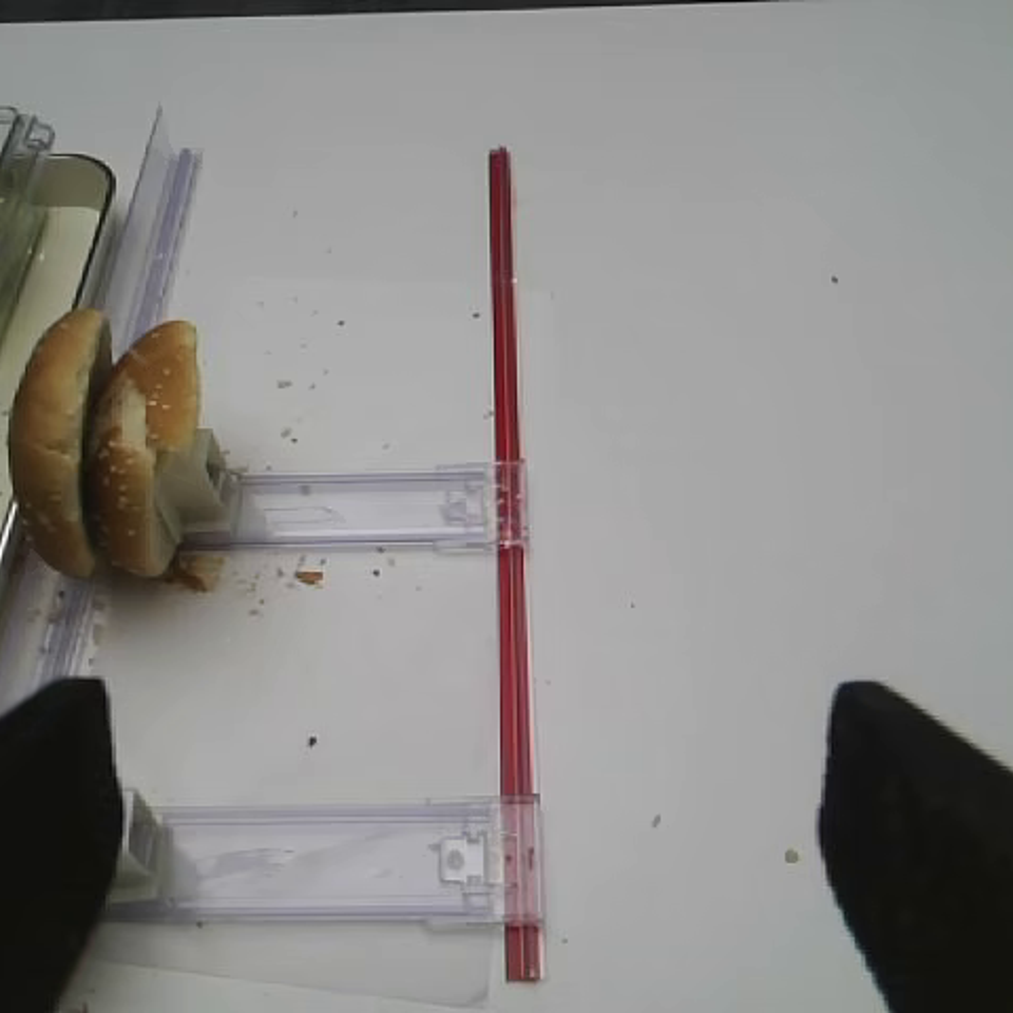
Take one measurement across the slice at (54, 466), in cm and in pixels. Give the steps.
Real size ≈ 7.7 cm
Endpoints: (48, 562), (64, 318)
Apparent size = √((64 - 48)² + (562 - 318)²) = 245 px
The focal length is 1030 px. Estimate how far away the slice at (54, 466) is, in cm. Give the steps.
Depth = focal length · real size / apparent size = 1030 · 7.7 / 245 = 32.4 cm
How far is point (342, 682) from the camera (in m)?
0.351
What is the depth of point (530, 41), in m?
0.582
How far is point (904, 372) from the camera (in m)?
0.426
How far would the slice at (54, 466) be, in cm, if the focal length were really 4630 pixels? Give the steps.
Depth = focal length · real size / apparent size = 4630 · 7.7 / 245 = 145.5 cm
